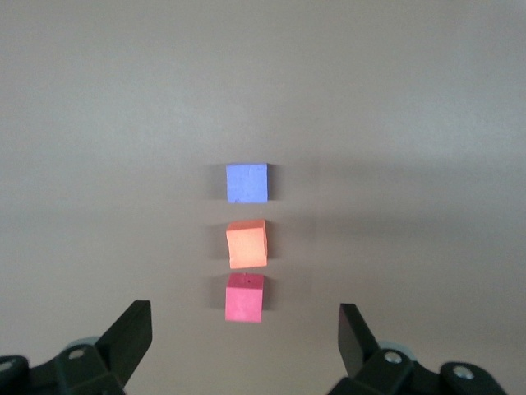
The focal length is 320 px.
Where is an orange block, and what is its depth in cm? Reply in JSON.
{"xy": [245, 234], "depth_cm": 50.7}
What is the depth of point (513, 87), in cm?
51.1
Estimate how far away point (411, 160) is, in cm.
53.4
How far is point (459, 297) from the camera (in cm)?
57.6
